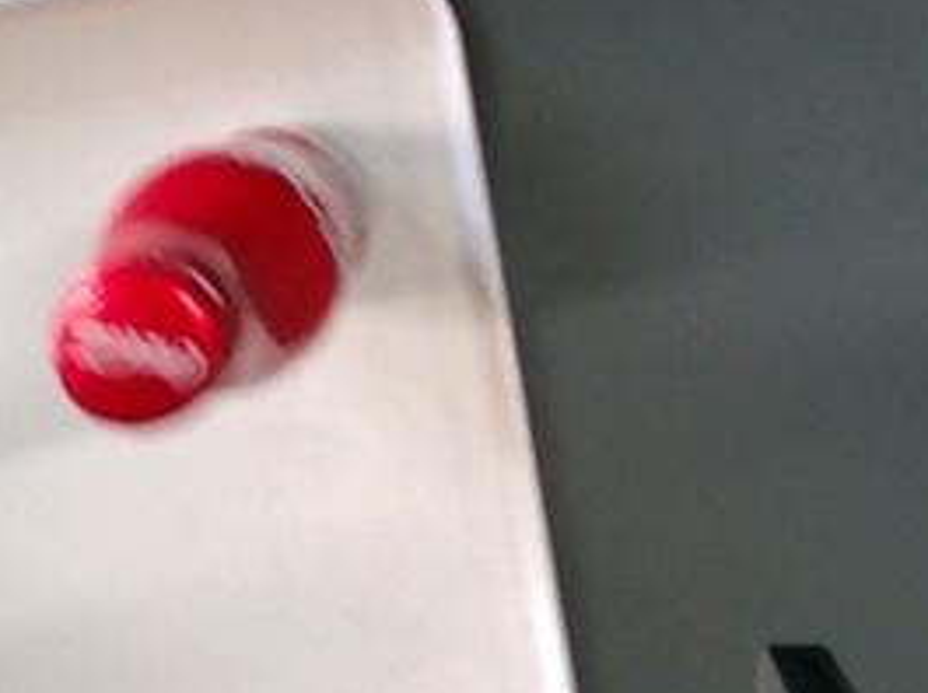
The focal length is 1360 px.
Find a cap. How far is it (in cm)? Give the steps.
Position in the image: (148, 327)
Edges: (54, 339), (232, 339)
Span in pixels = 232 − 54 = 178 px
Real span ≈ 2.8 cm
Distance from the camera = focal length × real span / span in pixels = 1360 × 2.8 / 178 = 21.4 cm
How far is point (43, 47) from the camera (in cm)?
38.1
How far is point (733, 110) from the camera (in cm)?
38.6
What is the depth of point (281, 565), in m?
0.40
